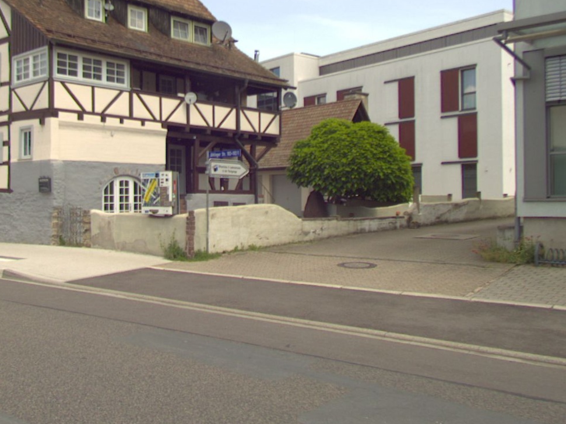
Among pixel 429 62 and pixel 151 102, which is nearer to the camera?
pixel 151 102

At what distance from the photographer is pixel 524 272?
11451 mm

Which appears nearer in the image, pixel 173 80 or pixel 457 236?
pixel 457 236

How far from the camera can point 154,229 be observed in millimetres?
14076

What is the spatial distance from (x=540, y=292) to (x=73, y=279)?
25.7 ft

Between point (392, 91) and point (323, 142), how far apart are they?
21696mm

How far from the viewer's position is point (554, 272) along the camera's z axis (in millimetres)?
11272

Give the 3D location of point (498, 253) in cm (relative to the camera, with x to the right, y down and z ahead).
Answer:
(424, 80, 1279)

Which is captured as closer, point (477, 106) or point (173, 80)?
point (173, 80)

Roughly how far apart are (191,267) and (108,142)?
725 centimetres

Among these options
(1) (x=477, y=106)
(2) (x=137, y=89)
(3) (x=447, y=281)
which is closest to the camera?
(3) (x=447, y=281)

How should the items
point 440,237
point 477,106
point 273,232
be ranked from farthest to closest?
1. point 477,106
2. point 440,237
3. point 273,232

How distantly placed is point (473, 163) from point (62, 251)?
30130 millimetres

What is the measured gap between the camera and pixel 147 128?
1899cm

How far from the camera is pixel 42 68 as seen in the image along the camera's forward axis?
16411 mm

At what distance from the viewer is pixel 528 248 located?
497 inches

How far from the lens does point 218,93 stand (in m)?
22.7

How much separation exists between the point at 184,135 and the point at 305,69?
30628 mm

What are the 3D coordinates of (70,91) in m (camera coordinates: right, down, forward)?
(-6.39, -3.56, 16.73)

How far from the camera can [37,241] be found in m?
16.7

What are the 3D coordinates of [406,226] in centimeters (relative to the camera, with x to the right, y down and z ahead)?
(400, 46, 2060)

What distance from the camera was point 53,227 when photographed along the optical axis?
53.4 ft

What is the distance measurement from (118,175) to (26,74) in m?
4.24
